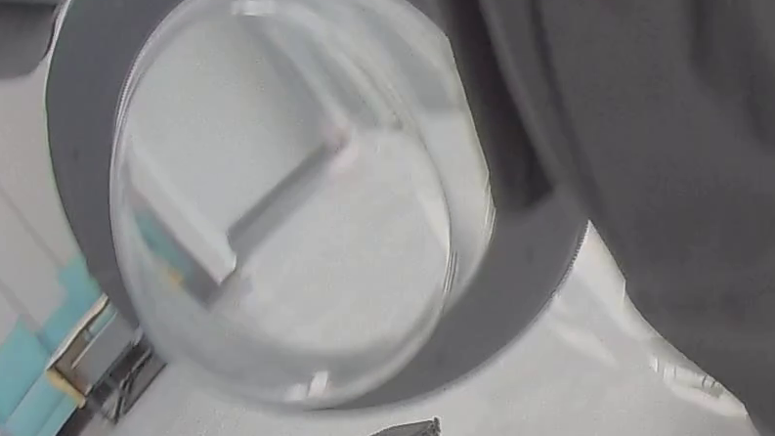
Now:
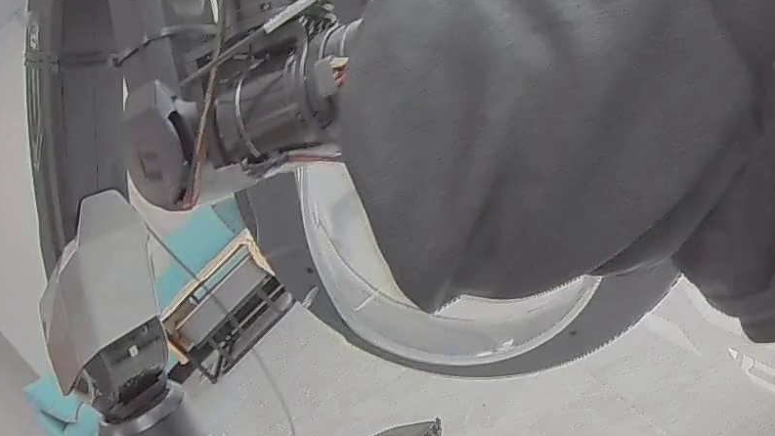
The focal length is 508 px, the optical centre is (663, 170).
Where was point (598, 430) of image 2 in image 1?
out of view
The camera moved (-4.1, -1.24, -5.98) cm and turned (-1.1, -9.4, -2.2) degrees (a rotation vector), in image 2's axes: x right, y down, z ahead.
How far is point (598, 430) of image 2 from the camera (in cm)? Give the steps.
In image 1: out of view, so can't triangulate
Depth by eye ≈ 71.6 cm
